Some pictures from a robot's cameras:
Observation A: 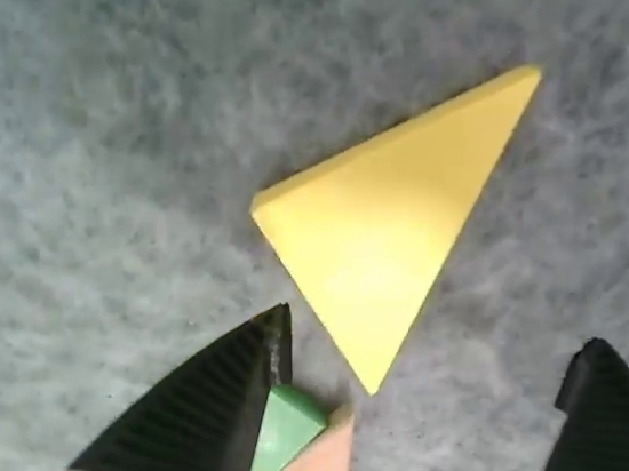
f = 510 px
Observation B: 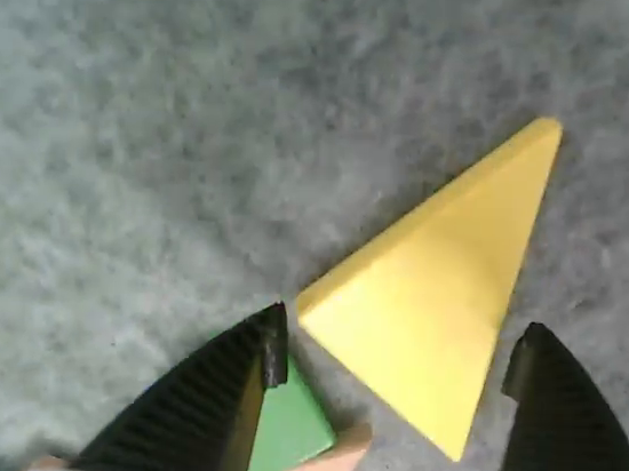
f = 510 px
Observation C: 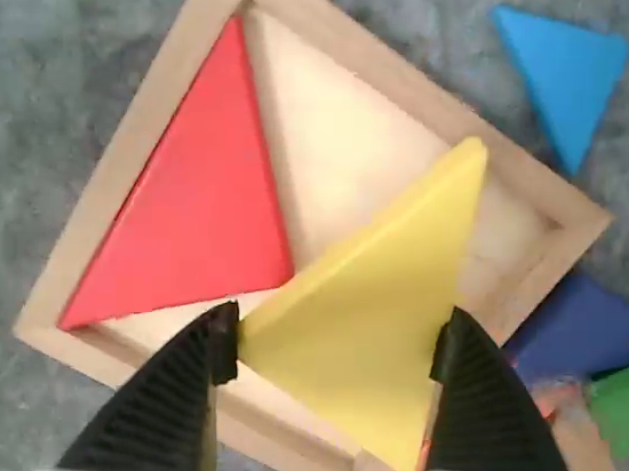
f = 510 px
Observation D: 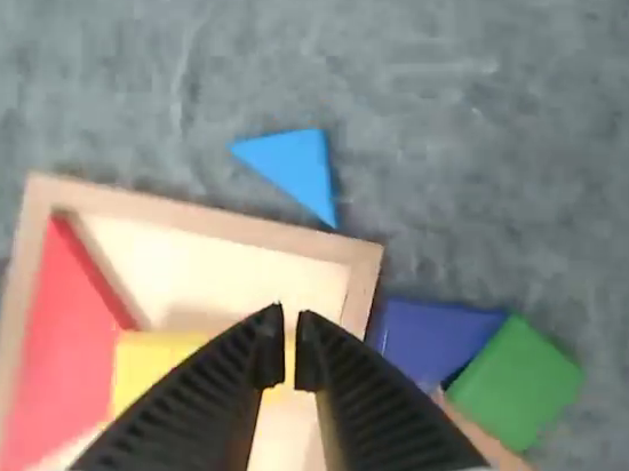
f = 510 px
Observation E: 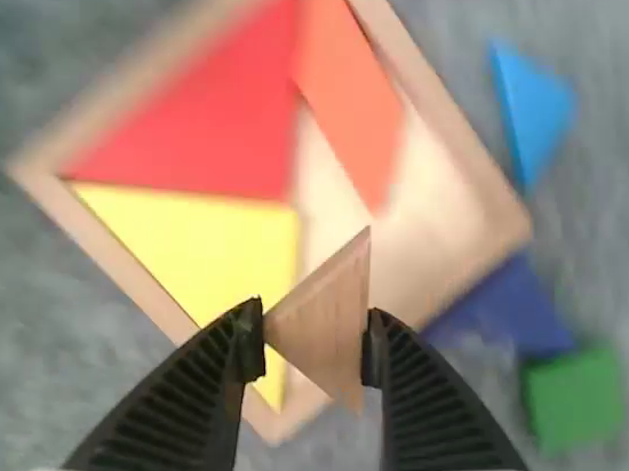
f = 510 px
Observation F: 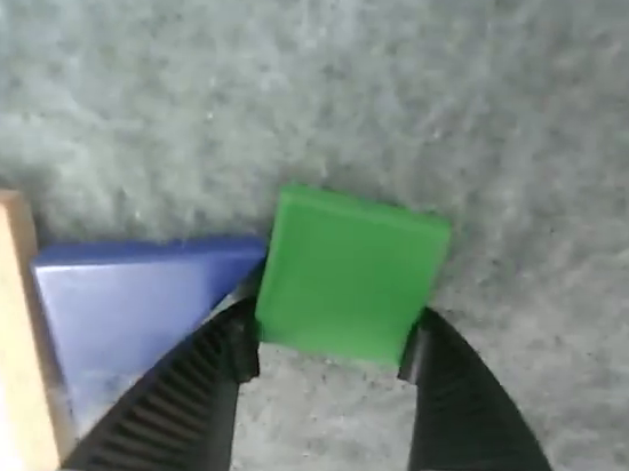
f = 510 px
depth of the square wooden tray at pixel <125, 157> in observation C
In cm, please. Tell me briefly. I'd estimate 14.1 centimeters.
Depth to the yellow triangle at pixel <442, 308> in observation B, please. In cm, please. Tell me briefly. It's 11.6 centimeters away.
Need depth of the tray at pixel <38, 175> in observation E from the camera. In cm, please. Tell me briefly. Roughly 16.1 centimeters from the viewpoint.
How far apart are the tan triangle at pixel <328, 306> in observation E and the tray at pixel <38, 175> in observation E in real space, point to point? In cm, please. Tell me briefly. Roughly 10.2 centimeters in a straight line.
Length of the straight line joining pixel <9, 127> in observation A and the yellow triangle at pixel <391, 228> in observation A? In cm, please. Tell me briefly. Best guess: 9.2 centimeters.
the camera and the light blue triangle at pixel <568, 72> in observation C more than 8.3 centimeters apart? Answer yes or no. Yes
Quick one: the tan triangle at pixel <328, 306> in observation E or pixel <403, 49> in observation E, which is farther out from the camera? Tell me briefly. Pixel <403, 49> in observation E is more distant.
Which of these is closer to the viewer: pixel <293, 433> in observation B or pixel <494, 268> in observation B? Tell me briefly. Pixel <494, 268> in observation B.
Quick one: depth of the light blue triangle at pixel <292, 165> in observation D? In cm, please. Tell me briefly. I'd say 17.6 centimeters.
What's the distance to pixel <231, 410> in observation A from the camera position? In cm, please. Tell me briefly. Roughly 9.2 centimeters.
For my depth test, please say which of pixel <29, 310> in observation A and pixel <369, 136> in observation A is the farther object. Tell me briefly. That would be pixel <29, 310> in observation A.
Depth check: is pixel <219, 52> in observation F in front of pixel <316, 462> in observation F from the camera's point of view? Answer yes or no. Yes
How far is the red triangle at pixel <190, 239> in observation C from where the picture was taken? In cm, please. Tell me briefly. Looks like 14.6 centimeters.
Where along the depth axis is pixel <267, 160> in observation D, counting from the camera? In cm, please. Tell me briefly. 17.7 centimeters or so.
